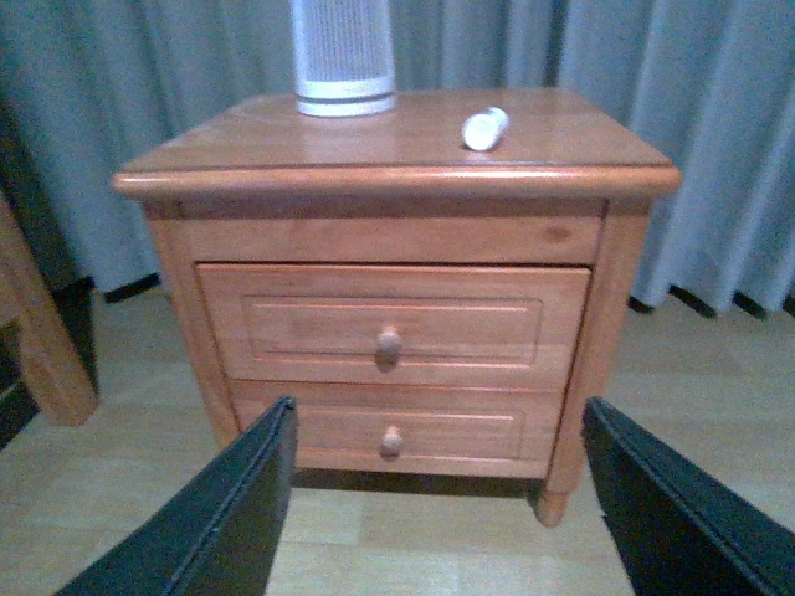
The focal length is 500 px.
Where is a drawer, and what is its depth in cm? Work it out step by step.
Location: (324, 323)
Opposite edges: (210, 318), (576, 329)
Size in the image = √((576 − 210)² + (329 − 318)²) = 366 px
Physical size ≈ 37.9 cm
Depth = focal length × physical size ÷ size in the image = 500 × 37.9 ÷ 366 = 51.8 cm
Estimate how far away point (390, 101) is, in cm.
63.3
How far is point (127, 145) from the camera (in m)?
1.06
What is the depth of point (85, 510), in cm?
72.2
